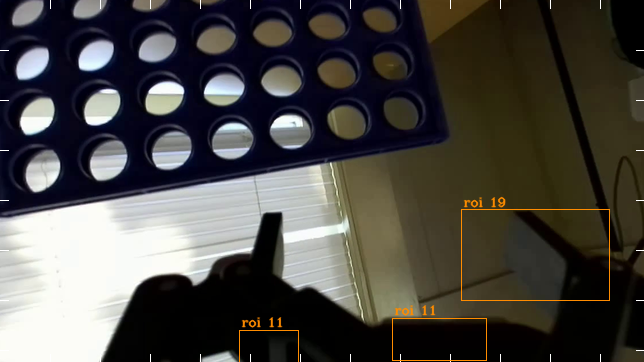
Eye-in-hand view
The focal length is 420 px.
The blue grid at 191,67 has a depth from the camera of 244 millimeters.
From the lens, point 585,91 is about 1052 millimeters away.
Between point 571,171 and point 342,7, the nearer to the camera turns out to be point 342,7.
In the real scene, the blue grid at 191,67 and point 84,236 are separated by 511 millimeters, point to point.
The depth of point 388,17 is 272 millimeters.
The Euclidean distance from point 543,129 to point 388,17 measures 1082 millimeters.
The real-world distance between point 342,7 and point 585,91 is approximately 1028 millimeters.
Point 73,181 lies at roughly 225 millimeters from the camera.
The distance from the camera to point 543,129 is 1185 millimeters.
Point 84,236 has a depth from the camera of 640 millimeters.
